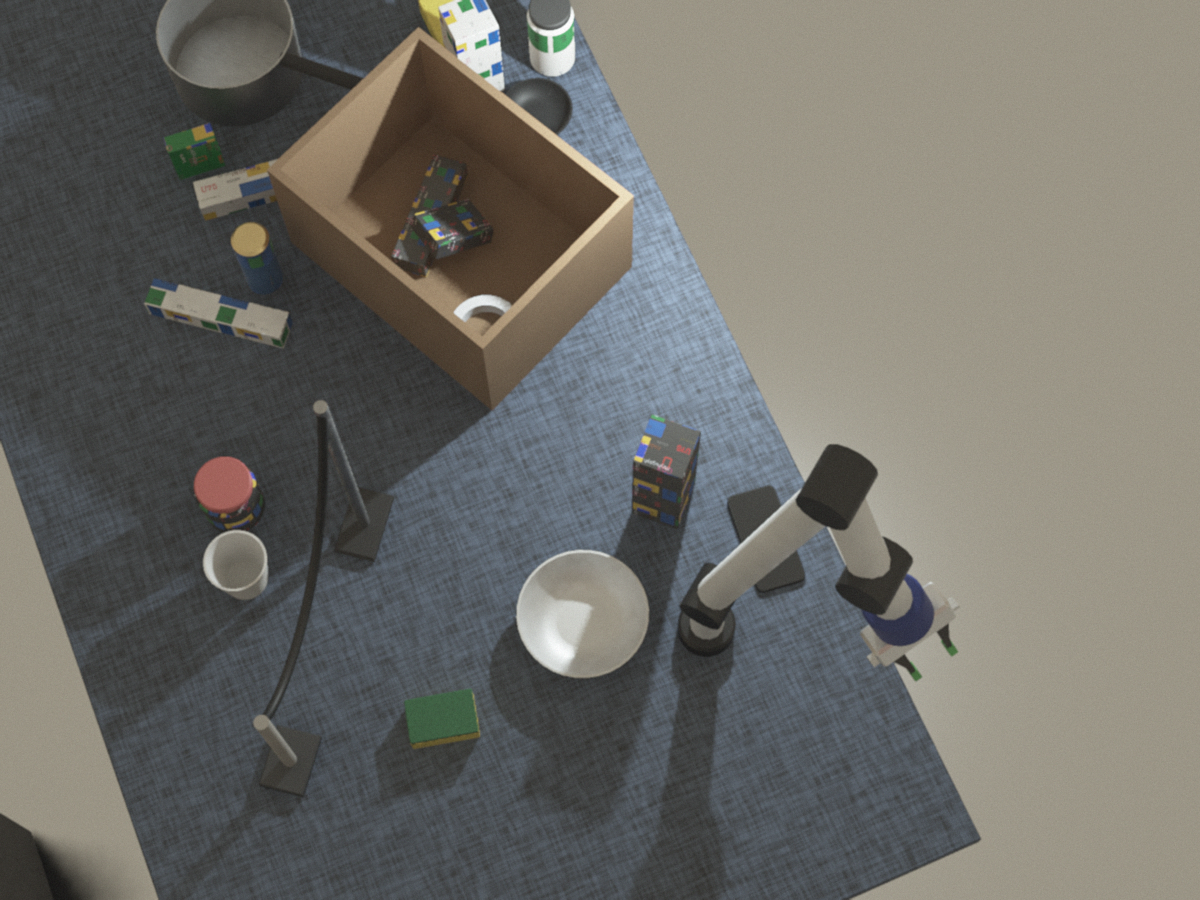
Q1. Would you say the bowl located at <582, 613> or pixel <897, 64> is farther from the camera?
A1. Looks like pixel <897, 64>.

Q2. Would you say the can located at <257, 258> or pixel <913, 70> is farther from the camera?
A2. Looks like pixel <913, 70>.

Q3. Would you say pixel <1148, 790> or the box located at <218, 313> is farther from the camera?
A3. Looks like pixel <1148, 790>.

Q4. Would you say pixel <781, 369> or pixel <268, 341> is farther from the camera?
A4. Looks like pixel <781, 369>.

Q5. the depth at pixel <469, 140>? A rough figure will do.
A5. Around 2.9 meters.

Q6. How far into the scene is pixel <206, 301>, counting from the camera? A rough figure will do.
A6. Approximately 2.8 meters.

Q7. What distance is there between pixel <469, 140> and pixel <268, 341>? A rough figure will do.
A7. 0.4 meters

